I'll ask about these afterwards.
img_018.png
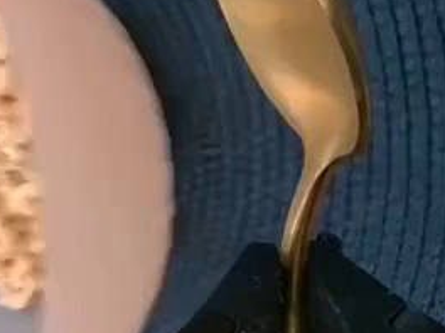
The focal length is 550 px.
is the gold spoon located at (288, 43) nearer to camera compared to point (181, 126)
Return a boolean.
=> True
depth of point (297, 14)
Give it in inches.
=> 4.1 inches or so.
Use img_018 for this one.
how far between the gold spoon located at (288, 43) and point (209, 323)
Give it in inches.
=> About 2.4 inches.
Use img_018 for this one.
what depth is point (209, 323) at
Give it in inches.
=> About 2.7 inches from the camera.
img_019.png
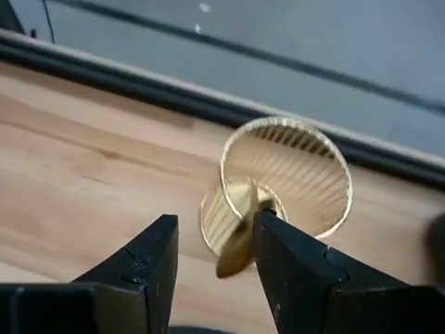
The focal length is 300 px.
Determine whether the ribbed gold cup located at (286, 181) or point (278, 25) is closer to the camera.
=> The ribbed gold cup located at (286, 181) is the nearer one.
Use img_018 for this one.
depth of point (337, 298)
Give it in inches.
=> Maybe 3.0 inches.
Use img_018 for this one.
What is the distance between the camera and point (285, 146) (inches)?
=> The camera is 6.2 inches from point (285, 146).
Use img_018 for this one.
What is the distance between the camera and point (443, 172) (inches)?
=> That's 5.1 inches.
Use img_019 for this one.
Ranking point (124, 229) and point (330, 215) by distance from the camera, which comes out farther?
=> Looks like point (330, 215).
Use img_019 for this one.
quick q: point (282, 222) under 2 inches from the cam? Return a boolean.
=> False
